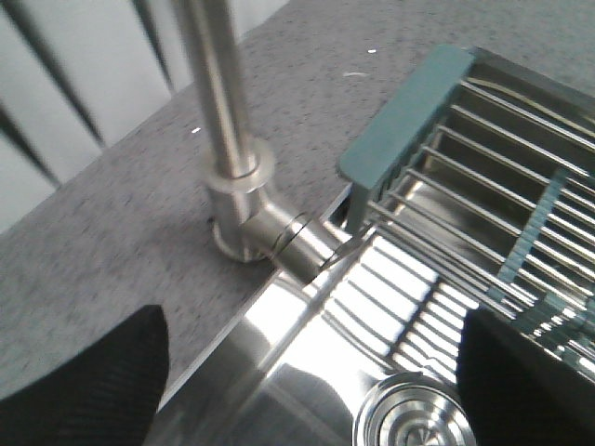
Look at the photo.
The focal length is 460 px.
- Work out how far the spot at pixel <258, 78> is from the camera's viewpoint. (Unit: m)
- 0.413 m
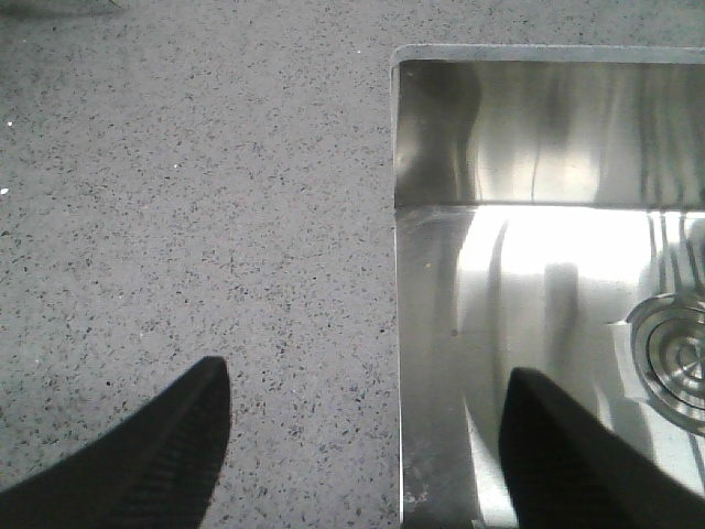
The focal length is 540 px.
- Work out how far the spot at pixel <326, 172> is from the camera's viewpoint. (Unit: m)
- 0.342 m
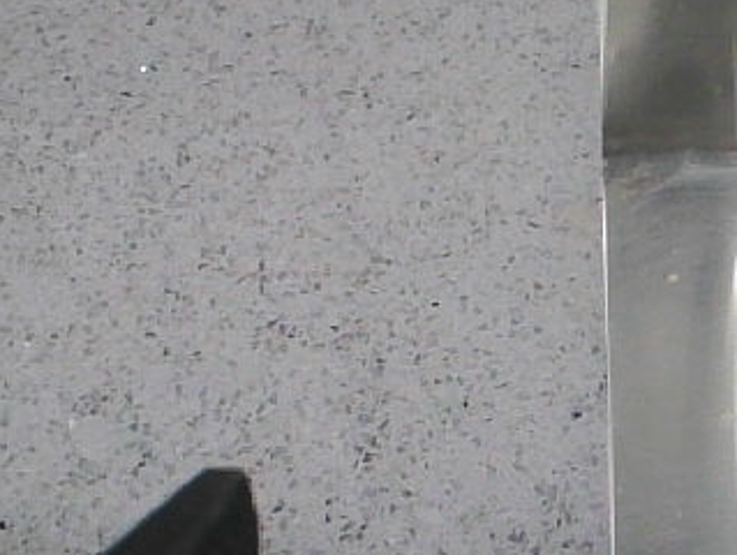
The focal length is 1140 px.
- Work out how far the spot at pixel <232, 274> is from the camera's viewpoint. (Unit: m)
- 0.317 m
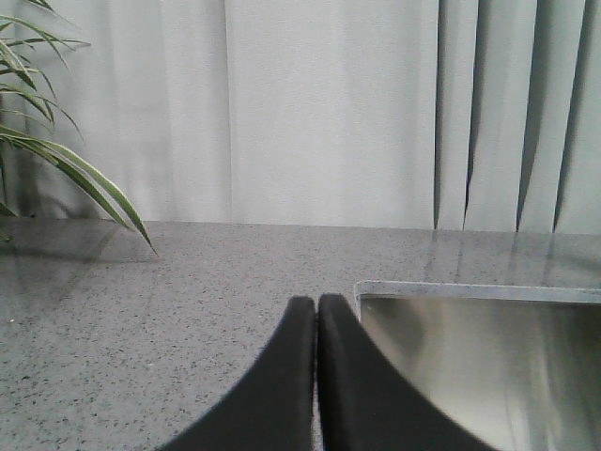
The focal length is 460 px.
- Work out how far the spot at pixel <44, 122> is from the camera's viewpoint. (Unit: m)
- 0.611 m
